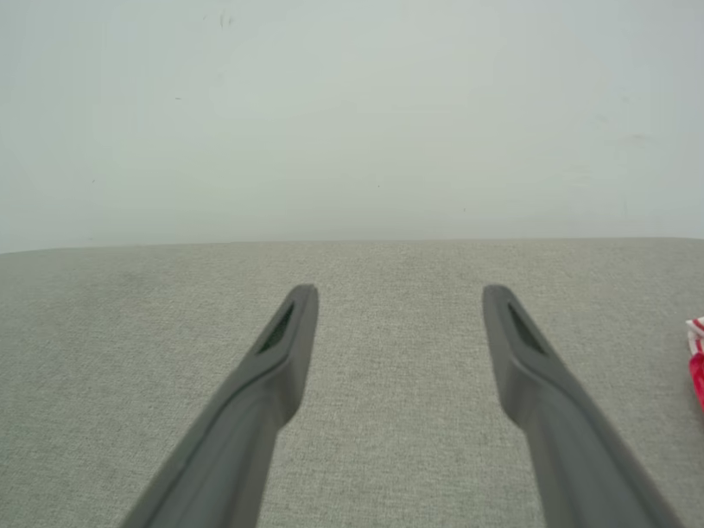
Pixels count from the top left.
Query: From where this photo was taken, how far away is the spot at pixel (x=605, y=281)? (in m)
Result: Roughly 0.379 m from the viewpoint.
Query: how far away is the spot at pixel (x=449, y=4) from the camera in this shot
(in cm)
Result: 51.3 cm or so.
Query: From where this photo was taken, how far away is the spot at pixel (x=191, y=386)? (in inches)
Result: Approximately 13.0 in.
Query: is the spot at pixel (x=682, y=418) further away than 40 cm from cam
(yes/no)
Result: No
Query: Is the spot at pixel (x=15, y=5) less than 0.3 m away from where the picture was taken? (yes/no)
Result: No
